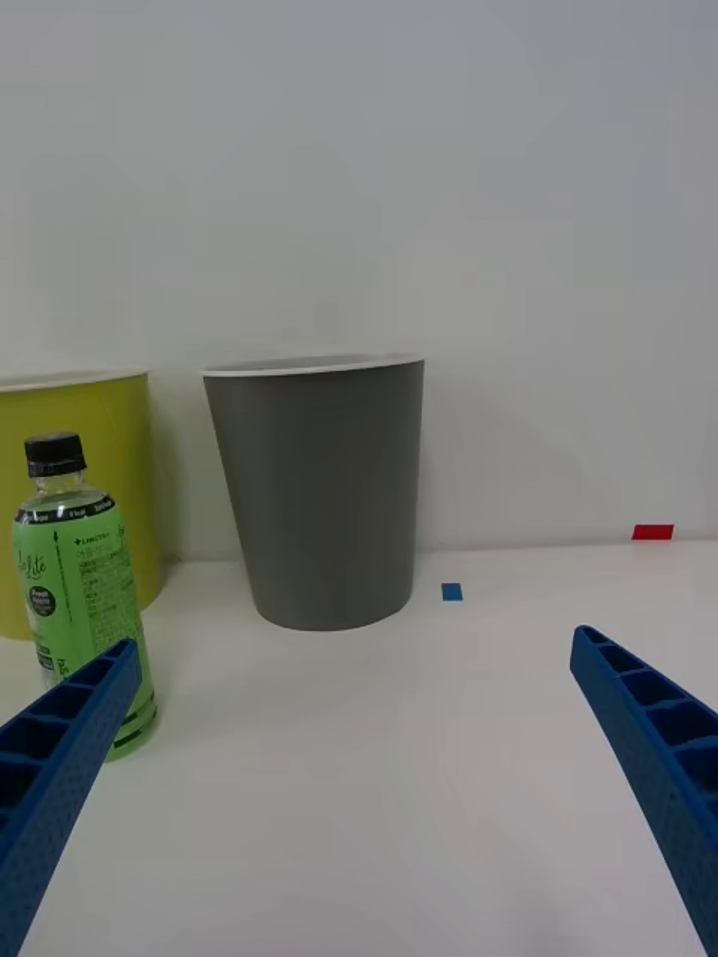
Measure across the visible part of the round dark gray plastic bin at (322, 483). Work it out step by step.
Physical size ≈ 16.3 cm
Opposite edges: (231, 492), (416, 492)
Size in the image = 416 - 231 = 185 px
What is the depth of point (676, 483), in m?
0.644
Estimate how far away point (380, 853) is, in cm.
29.5
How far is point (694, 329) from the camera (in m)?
0.597
